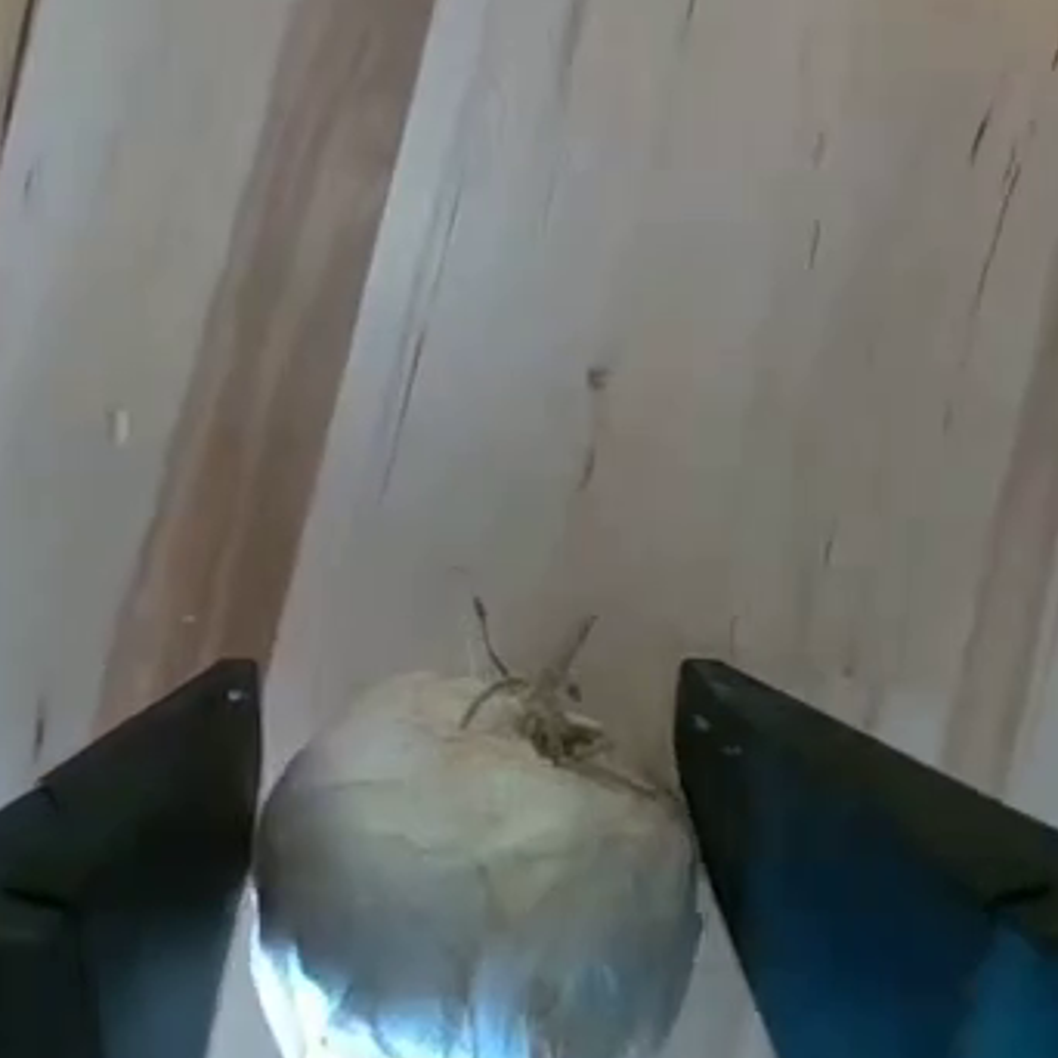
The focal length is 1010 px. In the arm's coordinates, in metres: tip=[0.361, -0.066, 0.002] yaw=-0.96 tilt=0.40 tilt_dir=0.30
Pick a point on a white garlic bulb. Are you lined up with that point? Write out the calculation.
White garlic bulb: pixel (474, 870)
Spot straight below the gripper: (482, 711)
Error right in the image ≈ -0.005 m
Error up in the image ≈ -0.010 m
Image right, in the arm's axes = (cos(yaw), sin(yaw)) = (cos(-0.96), sin(-0.96)) = (0.574, -0.819)
Image up, in the arm's axes = (-sin(yaw), cos(yaw)) = (0.819, 0.574)
Move = error right × image right + error up × image up = -0.005 × (0.574, -0.819) + (-0.010) × (0.819, 0.574) = (-0.011, -0.002) m
Goal = tip + move = (0.361, -0.066) + (-0.011, -0.002) = (0.350, -0.068) m
Distance to move = √((-0.011)² + (-0.002)²) = 0.011 m
Lined up (within 0.02 m)? 0.011 < 0.02, so yes
